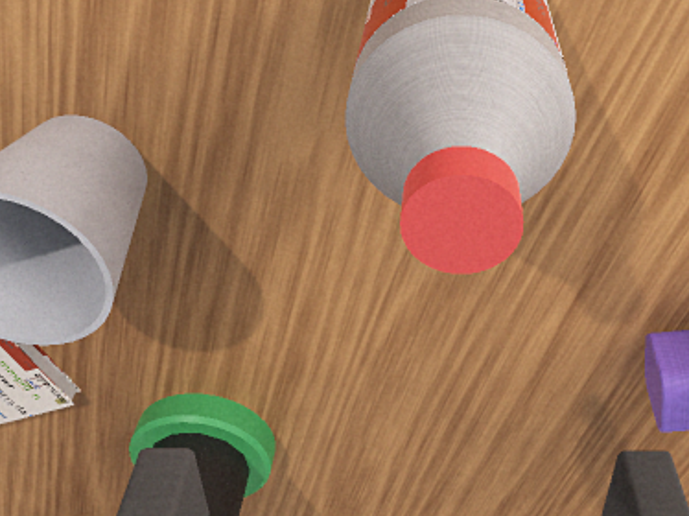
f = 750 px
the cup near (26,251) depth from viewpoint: 37.3 cm
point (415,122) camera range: 19.3 cm
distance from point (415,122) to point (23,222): 25.1 cm
